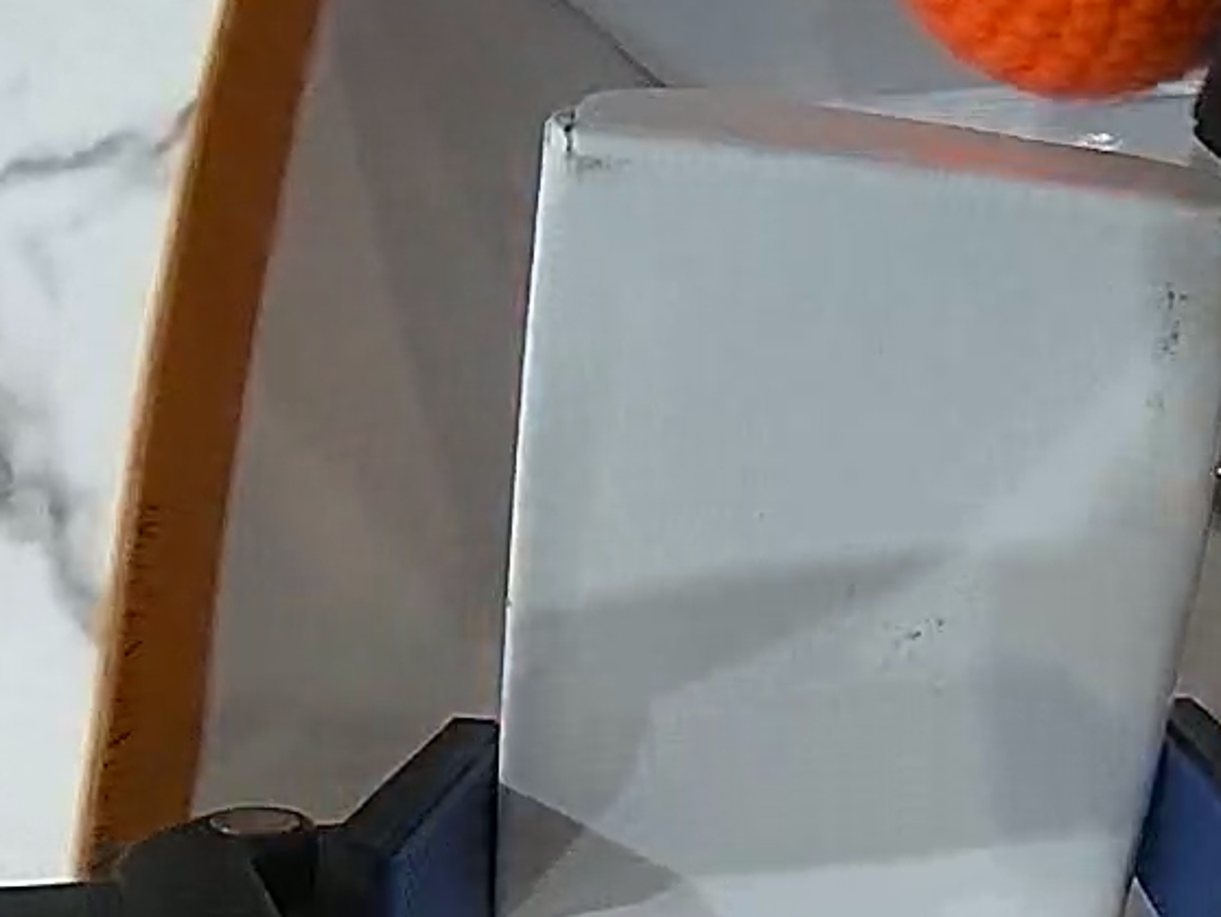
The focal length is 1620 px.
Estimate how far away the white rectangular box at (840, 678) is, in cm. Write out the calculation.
True size ~ 4.9 cm
Endpoints: (502, 656), (1166, 700)
Size in the image = sqrt((1166 - 502)**2 + (700 - 656)**2) = 665 px
Depth = focal length * true size / size in the image = 1620 * 4.9 / 665 = 11.9 cm
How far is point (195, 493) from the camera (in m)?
0.17
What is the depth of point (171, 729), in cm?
16.9
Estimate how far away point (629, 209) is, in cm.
11.0
